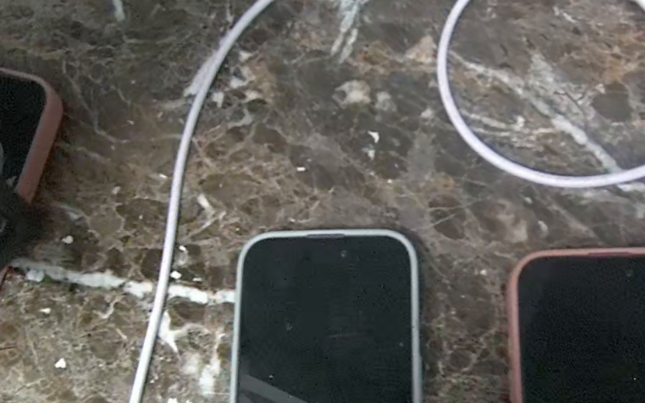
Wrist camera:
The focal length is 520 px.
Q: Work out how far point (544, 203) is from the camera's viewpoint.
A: about 224 mm
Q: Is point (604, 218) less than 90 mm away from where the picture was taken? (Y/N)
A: N
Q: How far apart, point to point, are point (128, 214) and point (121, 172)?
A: about 20 mm
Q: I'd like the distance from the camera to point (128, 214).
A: about 240 mm
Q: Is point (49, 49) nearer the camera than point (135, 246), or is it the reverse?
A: point (135, 246)
